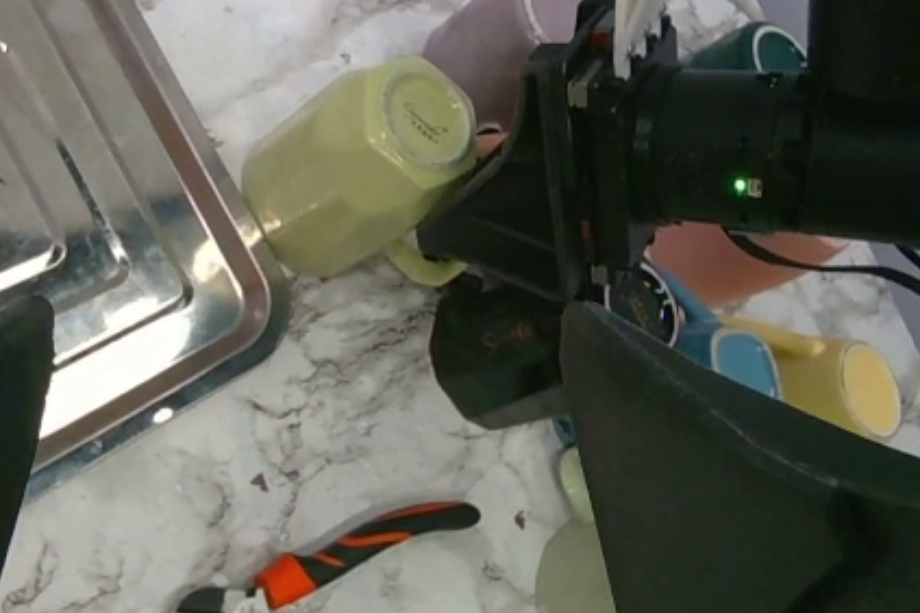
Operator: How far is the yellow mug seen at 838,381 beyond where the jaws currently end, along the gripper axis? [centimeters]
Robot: 14.7 cm
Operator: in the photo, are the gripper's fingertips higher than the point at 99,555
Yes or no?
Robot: yes
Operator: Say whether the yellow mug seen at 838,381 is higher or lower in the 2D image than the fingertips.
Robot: lower
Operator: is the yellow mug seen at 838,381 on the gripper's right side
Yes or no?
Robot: yes
